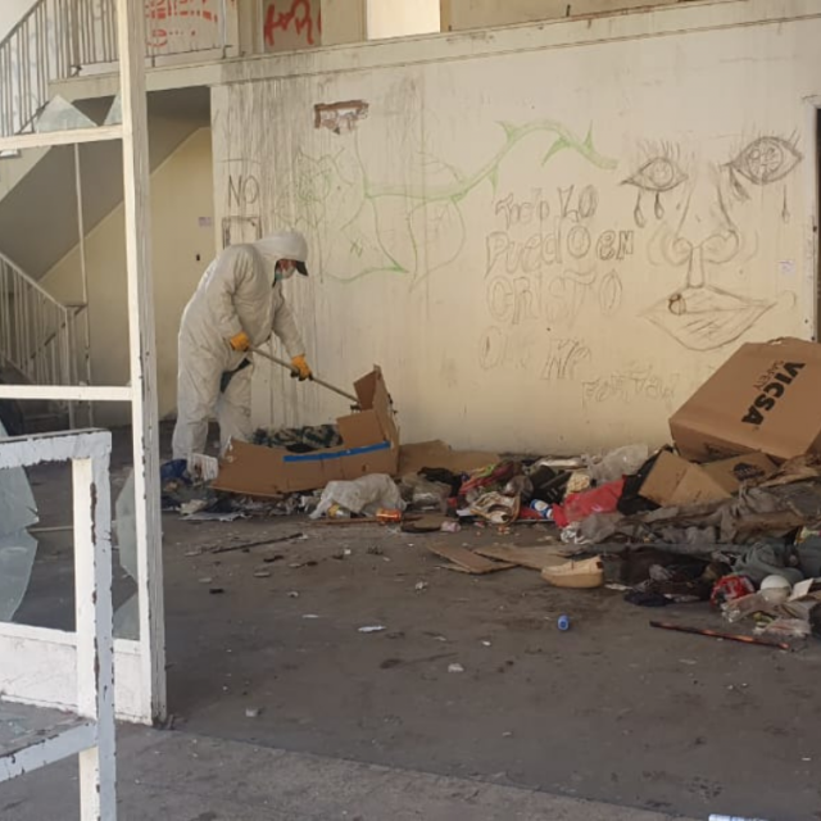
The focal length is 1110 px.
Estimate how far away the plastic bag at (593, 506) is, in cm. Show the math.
Opposite edges: (553, 515), (622, 493)
Real size ≈ 38.9 cm
Size in the image = √((622 − 553)² + (515 − 493)²) = 72 px
Depth = focal length × real size ÷ size in the image = 1110 × 38.9 ÷ 72 = 599.7 cm
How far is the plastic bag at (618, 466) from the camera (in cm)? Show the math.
Opposite edges: (589, 473), (650, 451)
Real size ≈ 38.4 cm
Size in the image = √((650 − 589)² + (473 − 451)²) = 65 px
Depth = focal length × real size ÷ size in the image = 1110 × 38.4 ÷ 65 = 655.8 cm
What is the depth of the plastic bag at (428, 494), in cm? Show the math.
Opposite edges: (400, 489), (450, 498)
Real size ≈ 30.6 cm
Size in the image = √((450 − 400)² + (498 − 489)²) = 51 px
Depth = focal length × real size ÷ size in the image = 1110 × 30.6 ÷ 51 = 666.0 cm
